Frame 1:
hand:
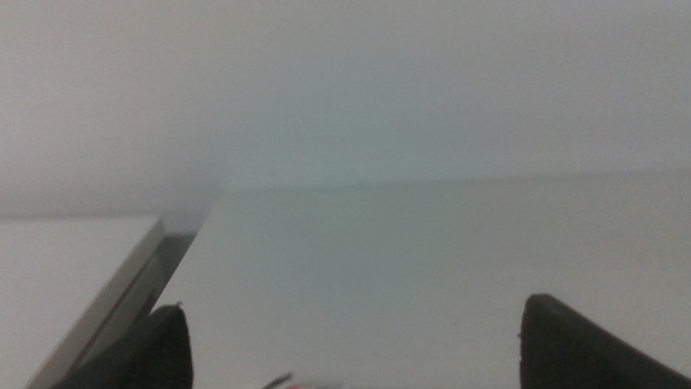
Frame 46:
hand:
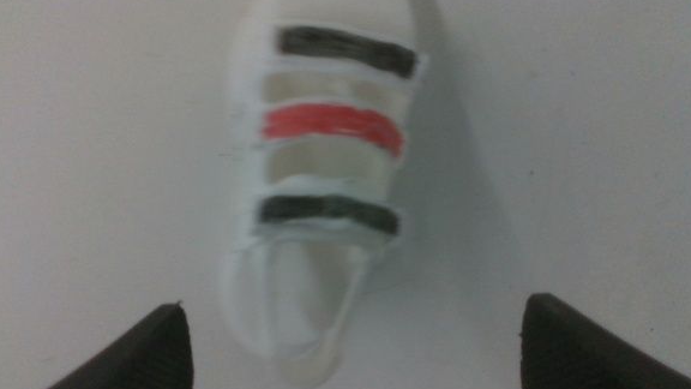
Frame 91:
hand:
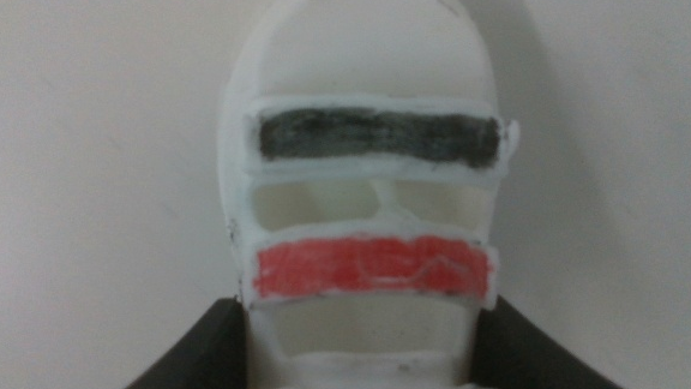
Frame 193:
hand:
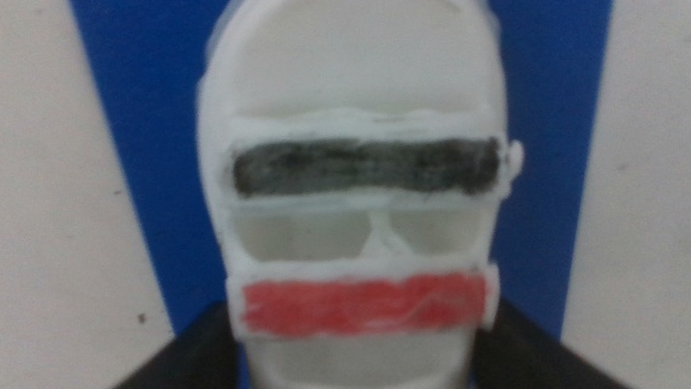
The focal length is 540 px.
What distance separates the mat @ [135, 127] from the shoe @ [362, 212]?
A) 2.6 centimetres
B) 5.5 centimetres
B

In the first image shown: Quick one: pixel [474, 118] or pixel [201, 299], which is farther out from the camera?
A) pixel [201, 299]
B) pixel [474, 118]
B

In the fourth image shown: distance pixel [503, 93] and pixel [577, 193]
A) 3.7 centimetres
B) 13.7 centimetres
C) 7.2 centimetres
A

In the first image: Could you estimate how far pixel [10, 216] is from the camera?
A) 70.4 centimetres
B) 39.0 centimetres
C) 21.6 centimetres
A

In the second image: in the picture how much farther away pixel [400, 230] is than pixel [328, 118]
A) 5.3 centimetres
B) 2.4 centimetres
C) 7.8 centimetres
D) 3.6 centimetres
A

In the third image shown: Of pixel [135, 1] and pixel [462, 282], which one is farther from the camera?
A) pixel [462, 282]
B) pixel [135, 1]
B

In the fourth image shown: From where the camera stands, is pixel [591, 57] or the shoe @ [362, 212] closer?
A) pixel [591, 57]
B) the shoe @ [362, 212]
B

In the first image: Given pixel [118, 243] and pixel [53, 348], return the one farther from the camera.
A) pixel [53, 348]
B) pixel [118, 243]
B

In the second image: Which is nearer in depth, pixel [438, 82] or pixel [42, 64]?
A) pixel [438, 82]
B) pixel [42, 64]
B

